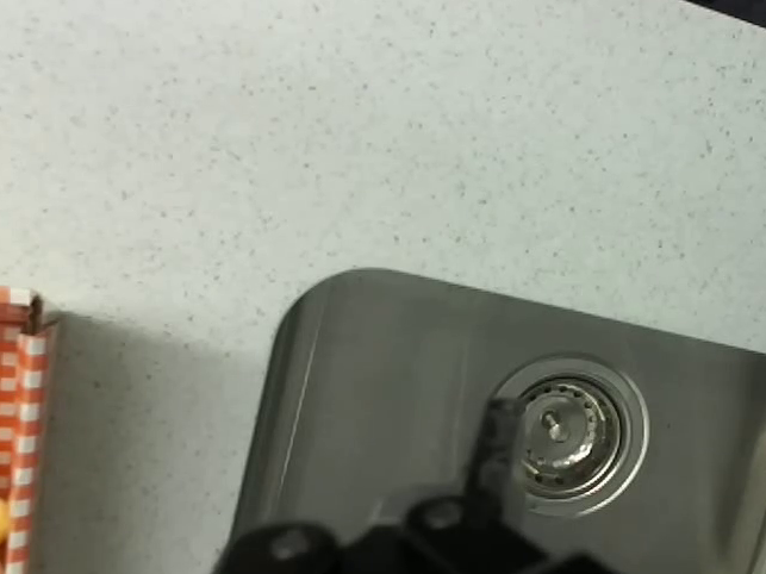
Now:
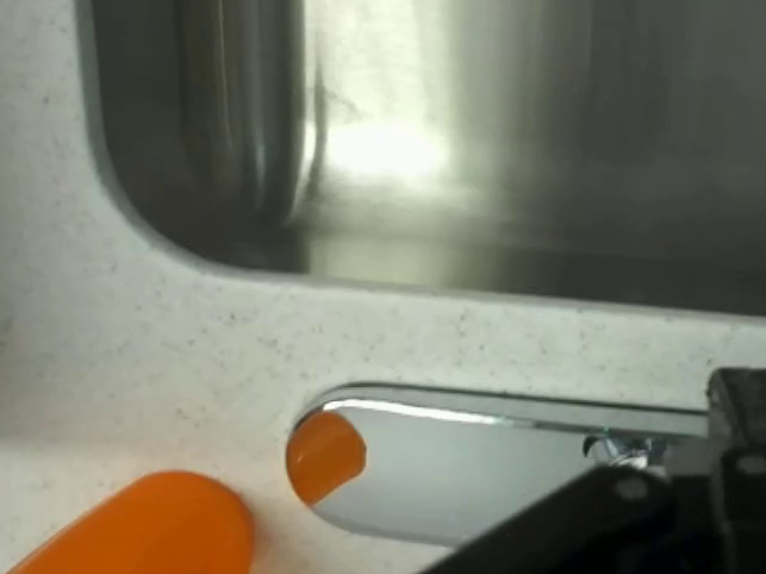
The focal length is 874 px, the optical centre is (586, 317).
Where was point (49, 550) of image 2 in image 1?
out of view
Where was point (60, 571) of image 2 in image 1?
out of view
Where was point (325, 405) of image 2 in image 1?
out of view
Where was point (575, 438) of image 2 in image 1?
out of view
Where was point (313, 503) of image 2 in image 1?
out of view
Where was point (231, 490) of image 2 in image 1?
out of view
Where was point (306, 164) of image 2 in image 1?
out of view
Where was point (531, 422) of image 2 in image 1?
out of view
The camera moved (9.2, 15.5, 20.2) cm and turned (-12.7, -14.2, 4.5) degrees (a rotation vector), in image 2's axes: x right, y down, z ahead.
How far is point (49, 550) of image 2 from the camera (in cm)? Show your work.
Match in image 1: out of view, so can't triangulate
Estimated depth ≈ 26.6 cm
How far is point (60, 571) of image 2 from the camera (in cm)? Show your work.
Match in image 1: out of view, so can't triangulate
Estimated depth ≈ 25.5 cm
